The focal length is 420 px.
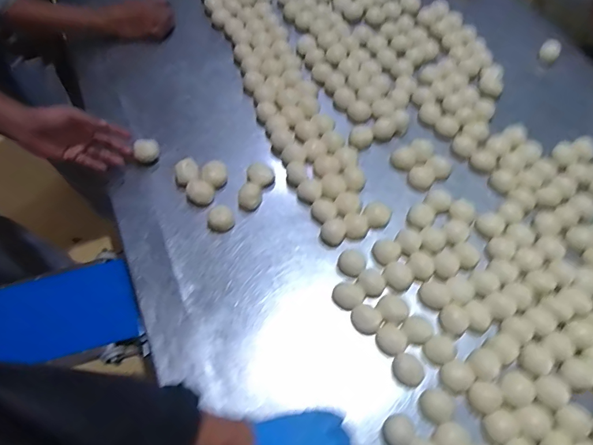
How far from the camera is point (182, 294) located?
0.666m

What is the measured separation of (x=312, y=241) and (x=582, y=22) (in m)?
1.005

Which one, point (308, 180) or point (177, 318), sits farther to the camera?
point (308, 180)

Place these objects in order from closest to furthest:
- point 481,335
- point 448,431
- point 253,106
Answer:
point 448,431
point 481,335
point 253,106

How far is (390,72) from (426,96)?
94 mm

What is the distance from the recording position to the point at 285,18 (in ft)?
3.081

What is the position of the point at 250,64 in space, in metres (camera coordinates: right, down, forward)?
(-0.096, -0.325, 0.873)

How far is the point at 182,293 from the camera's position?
0.668m

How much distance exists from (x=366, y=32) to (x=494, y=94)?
1.014 ft

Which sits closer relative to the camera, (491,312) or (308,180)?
(491,312)

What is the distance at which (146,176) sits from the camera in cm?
77.9

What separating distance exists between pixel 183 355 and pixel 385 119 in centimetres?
56.0

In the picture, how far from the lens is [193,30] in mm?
988

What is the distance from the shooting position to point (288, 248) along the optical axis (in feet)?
2.334

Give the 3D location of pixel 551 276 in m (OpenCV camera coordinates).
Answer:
(0.406, 0.086, 0.676)

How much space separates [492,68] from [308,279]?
2.025 feet

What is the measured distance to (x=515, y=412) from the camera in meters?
0.583

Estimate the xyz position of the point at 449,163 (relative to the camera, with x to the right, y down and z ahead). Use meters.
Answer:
(0.286, -0.109, 0.790)

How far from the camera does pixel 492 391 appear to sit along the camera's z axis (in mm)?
587

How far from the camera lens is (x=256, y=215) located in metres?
0.734

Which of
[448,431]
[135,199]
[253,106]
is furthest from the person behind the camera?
[253,106]

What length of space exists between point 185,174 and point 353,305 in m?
0.368

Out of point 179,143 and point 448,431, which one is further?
point 179,143
